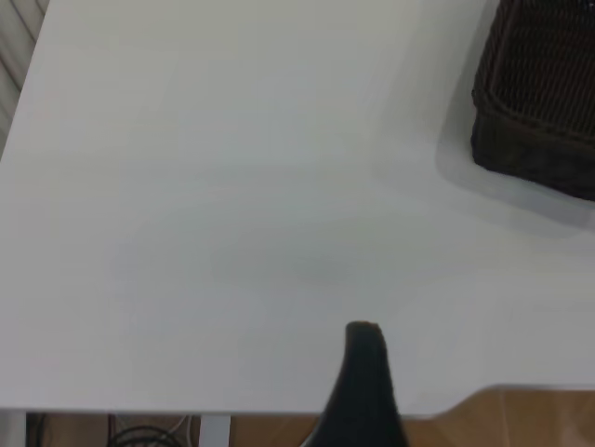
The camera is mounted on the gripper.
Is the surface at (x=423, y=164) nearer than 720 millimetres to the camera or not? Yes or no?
Yes
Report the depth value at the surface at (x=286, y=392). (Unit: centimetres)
46.6 centimetres
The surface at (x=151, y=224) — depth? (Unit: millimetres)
532 millimetres
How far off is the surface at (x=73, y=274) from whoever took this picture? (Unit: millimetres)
510 millimetres
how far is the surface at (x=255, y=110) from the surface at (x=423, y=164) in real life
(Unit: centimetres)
18.1 centimetres
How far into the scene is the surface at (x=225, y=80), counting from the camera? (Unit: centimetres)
60.7 centimetres
